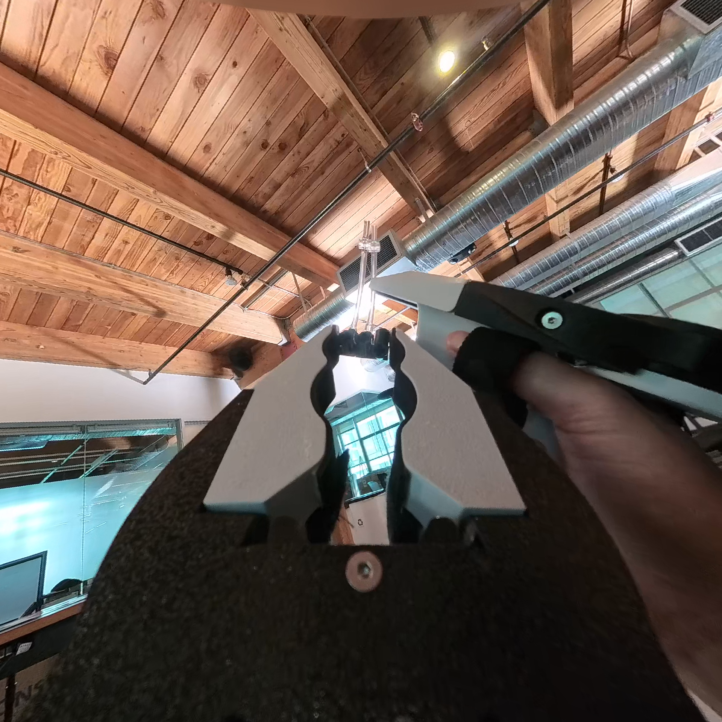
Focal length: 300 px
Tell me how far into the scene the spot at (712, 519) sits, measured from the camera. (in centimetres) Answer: Approximately 8.0 centimetres.
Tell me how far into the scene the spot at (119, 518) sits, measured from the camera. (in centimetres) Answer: Approximately 313.5 centimetres.
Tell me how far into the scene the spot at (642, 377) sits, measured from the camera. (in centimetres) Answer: Approximately 9.4 centimetres.
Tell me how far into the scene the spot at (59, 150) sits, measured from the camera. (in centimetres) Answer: Approximately 165.6 centimetres.
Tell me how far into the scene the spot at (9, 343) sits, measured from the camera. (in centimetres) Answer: Approximately 296.5 centimetres.
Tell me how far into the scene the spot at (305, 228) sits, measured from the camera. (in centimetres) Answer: Approximately 241.3 centimetres.
